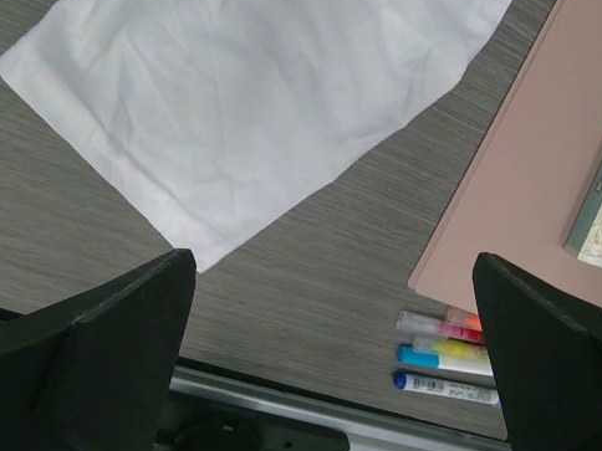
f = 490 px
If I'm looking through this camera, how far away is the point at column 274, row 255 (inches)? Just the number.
12.6
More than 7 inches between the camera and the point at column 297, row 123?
yes
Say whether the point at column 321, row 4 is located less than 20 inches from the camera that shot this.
yes
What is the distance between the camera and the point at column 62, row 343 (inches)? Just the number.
3.3
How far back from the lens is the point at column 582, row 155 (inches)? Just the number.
12.2
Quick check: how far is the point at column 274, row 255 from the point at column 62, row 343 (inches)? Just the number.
9.3
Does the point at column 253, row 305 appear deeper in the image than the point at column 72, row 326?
yes
